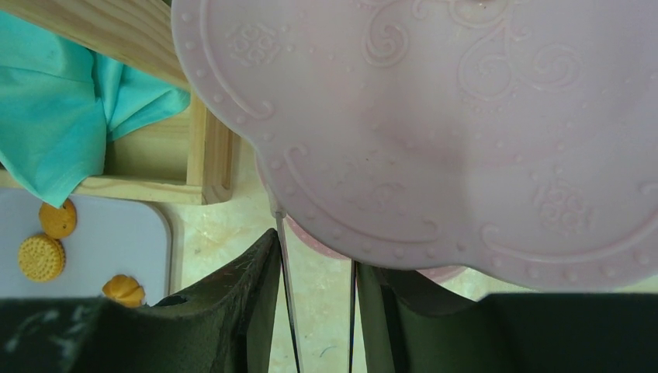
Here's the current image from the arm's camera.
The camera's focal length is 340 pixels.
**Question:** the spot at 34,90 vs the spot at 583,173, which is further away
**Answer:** the spot at 34,90

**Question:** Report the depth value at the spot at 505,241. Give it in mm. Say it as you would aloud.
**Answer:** seventy-five millimetres

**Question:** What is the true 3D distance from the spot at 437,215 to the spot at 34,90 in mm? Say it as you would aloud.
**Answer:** three hundred twenty-nine millimetres

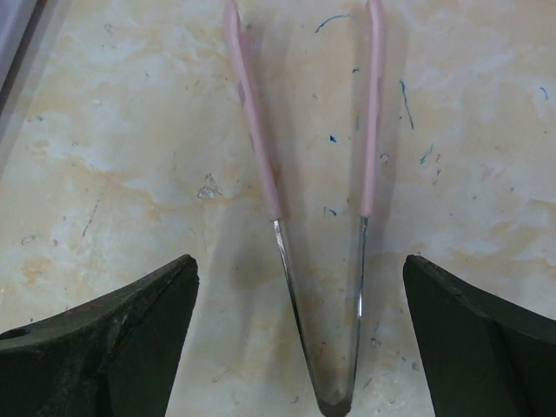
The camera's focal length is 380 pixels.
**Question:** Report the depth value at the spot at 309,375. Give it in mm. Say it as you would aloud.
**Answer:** one hundred sixty-five millimetres

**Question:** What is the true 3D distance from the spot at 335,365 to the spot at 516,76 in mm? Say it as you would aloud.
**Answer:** one hundred sixty millimetres

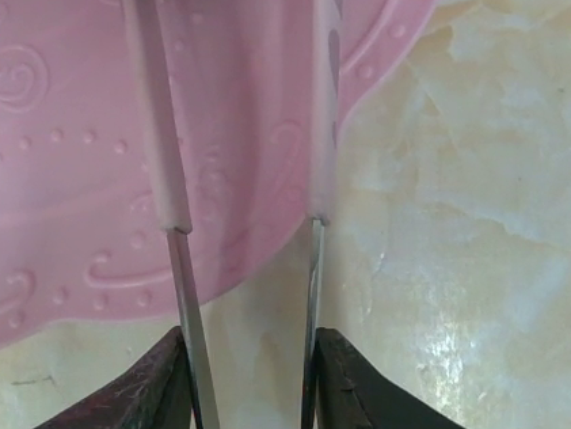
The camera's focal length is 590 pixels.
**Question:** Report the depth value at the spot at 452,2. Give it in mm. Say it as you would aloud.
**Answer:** one hundred seventy-four millimetres

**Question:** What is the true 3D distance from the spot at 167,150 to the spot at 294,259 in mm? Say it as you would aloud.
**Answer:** forty-eight millimetres

